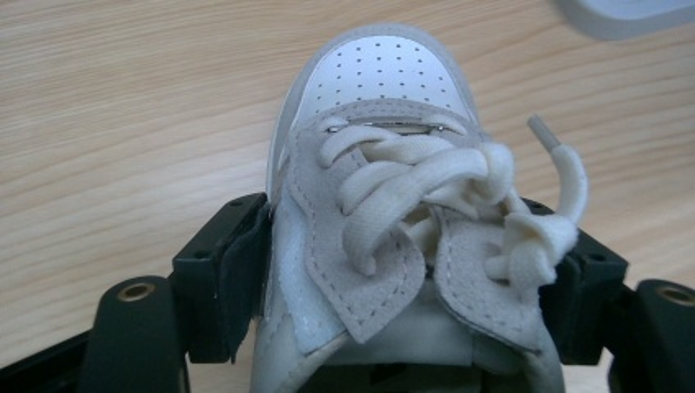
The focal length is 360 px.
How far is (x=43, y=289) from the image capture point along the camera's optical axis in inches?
5.15

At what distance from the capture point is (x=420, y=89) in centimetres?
8.8

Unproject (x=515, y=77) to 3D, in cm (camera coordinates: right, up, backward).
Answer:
(7.5, 5.2, -15.5)

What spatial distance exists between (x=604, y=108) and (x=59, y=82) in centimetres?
23.9

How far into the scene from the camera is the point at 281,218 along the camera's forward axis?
7.7 cm

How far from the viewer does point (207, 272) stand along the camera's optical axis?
6.6 cm

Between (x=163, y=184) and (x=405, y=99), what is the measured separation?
0.107m

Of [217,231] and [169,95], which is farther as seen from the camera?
[169,95]

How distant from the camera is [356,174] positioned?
0.067 m

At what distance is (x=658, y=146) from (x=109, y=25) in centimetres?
24.9

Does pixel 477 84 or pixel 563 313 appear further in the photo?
pixel 477 84

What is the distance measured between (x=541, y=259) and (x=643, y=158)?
0.126m

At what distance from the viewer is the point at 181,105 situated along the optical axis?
0.504ft

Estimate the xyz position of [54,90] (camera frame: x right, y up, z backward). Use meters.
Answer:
(-0.130, 0.047, -0.157)

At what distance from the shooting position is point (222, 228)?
7.7 centimetres

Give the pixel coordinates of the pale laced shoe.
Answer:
(394, 221)

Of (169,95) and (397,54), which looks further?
(169,95)

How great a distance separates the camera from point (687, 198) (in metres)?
0.137
